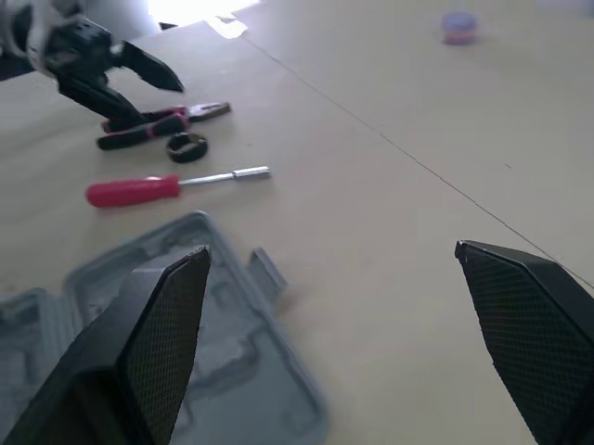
Operator: I need the width of the black tape roll.
A) 4 cm B) 8 cm
Robot: A) 4 cm
Operator: How far is the black tape roll at x=187, y=147 away from the red-handled screwdriver at x=118, y=194?
A) 9 cm B) 6 cm C) 4 cm
Robot: A) 9 cm
Operator: How far away from the viewer does the black tape roll sit?
A) 71 cm B) 40 cm
Robot: B) 40 cm
